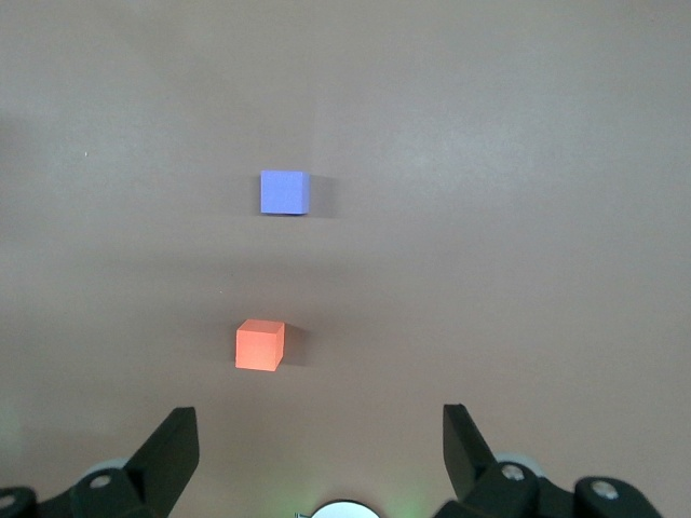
1. Which one is more distant from the lens: the point at x=55, y=370 or the orange block seen at x=261, y=345? Answer in a sentence.
Comparing how far the point at x=55, y=370 and the orange block seen at x=261, y=345 are from the camera, the farther is the point at x=55, y=370.
2. What's the range from the camera to the purple block seen at x=284, y=193, in centimetres? A rough figure will do. Answer in a sentence.
The photo places the purple block seen at x=284, y=193 at a depth of 59 cm.
3. How far off is the point at x=105, y=216 from whoever took this picture, in centimetres? A rough figure will do. Answer in a sentence.
The point at x=105, y=216 has a depth from the camera of 69 cm.
